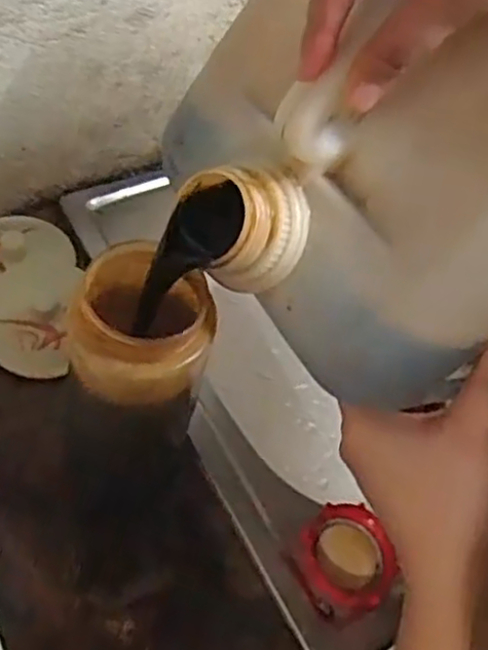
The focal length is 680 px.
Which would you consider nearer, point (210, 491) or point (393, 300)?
point (393, 300)

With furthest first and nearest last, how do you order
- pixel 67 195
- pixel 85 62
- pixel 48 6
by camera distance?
pixel 67 195, pixel 85 62, pixel 48 6

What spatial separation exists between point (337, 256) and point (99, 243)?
12.57 inches

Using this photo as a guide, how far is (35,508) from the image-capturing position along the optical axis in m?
0.447

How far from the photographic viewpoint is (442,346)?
28.7 cm

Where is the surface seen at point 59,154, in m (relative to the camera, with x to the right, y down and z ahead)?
(-0.156, -0.144, 0.551)

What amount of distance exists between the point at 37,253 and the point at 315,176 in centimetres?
30.8

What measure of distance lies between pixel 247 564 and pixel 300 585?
3.4cm

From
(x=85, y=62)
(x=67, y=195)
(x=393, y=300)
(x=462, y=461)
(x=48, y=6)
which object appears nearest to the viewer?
(x=393, y=300)

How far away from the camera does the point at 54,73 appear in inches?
19.07

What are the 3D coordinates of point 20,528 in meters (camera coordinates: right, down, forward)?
(-0.140, 0.124, 0.438)

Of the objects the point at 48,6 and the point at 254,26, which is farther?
the point at 48,6

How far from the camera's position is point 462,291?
0.279m

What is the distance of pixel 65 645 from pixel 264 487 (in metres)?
0.153

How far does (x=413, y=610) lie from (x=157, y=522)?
185 millimetres

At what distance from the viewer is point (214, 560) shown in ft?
1.489

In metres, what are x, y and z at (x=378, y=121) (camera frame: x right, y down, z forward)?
(0.058, -0.088, 0.293)

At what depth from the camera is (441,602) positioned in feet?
1.050

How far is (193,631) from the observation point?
43.0 cm

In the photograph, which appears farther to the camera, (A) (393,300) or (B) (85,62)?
(B) (85,62)

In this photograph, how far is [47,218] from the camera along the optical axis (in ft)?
1.877

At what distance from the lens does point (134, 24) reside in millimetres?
490
